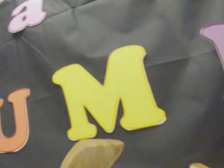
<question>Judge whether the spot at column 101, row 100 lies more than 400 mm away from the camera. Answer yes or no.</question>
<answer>yes</answer>
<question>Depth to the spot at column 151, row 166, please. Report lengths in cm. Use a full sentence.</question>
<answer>The spot at column 151, row 166 appears at a camera distance of 52.0 cm.</answer>
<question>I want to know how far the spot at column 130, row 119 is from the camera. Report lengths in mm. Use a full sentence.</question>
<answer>From the lens, the spot at column 130, row 119 is about 565 mm away.</answer>
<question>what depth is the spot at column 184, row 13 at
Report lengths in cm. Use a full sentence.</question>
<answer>Looking through the camera, the spot at column 184, row 13 is about 57.9 cm away.</answer>
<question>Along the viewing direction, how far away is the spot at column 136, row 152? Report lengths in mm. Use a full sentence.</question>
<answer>The spot at column 136, row 152 appears at a camera distance of 540 mm.</answer>
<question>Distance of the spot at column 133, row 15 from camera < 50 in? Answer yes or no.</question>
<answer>yes</answer>
